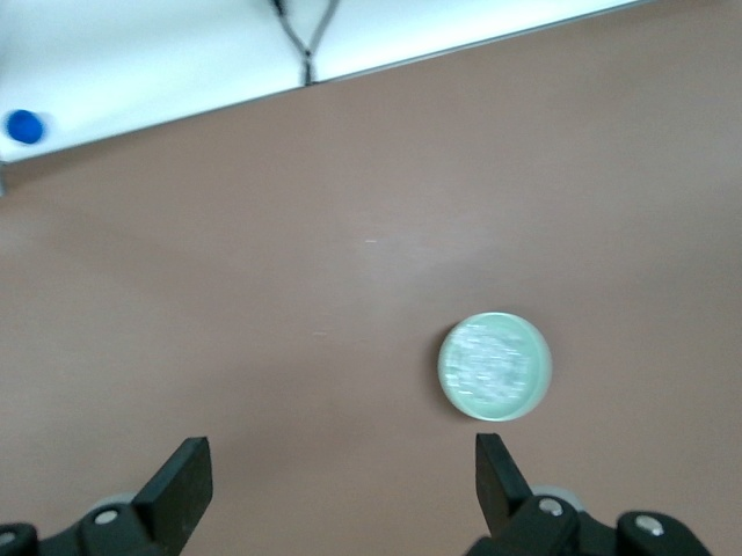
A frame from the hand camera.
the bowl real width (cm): 14.6
